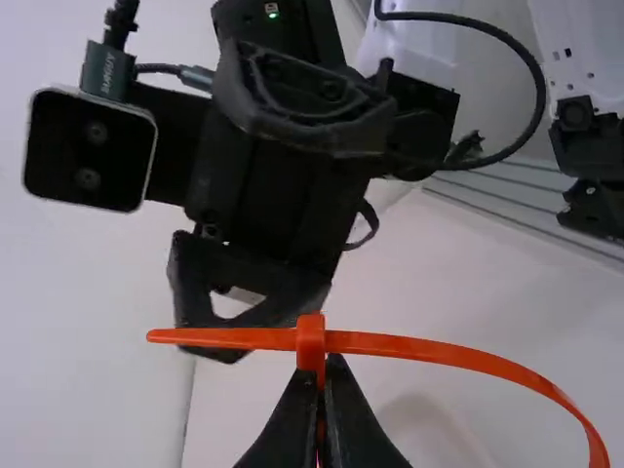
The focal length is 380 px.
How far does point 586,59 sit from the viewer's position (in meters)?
0.311

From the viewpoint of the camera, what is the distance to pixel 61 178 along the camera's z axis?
0.144 meters

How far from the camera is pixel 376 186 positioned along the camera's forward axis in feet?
2.978

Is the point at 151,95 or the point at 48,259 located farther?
the point at 48,259

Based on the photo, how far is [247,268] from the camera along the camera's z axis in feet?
0.500

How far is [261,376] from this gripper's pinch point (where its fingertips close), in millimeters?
647

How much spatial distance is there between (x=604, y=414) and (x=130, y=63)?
0.433 metres

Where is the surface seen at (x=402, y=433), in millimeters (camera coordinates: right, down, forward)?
(93, 222, 430)

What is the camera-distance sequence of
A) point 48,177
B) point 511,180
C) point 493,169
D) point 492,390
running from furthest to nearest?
point 493,169 → point 511,180 → point 492,390 → point 48,177

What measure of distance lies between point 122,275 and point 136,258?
51mm

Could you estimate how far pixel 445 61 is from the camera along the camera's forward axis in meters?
0.253

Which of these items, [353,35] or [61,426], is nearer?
[61,426]

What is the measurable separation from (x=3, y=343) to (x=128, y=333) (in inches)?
10.16

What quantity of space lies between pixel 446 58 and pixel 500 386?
1.105ft

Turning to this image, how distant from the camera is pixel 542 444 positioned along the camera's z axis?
1.118ft

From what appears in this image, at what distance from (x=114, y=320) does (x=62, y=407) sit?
0.809 ft

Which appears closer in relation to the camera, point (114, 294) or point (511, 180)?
point (511, 180)

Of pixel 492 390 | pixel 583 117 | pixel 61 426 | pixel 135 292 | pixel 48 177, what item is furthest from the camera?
pixel 135 292

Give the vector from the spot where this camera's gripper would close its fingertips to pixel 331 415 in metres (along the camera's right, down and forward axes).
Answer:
(0.002, -0.004, -0.030)

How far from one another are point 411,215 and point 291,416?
0.795 meters

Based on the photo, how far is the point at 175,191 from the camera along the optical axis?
0.168m

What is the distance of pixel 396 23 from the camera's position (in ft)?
0.818

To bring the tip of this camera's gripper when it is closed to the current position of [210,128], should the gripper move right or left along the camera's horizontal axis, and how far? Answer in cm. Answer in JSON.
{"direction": "left", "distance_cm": 4.4}

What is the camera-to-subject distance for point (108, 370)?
2.169ft

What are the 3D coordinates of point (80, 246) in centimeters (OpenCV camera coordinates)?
(-52.2, 1.8, 82.1)

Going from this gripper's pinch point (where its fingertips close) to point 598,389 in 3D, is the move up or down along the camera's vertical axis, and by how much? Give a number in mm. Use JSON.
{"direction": "down", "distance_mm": 106}

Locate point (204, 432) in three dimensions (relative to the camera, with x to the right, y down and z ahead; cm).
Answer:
(-20.5, 34.4, 66.7)
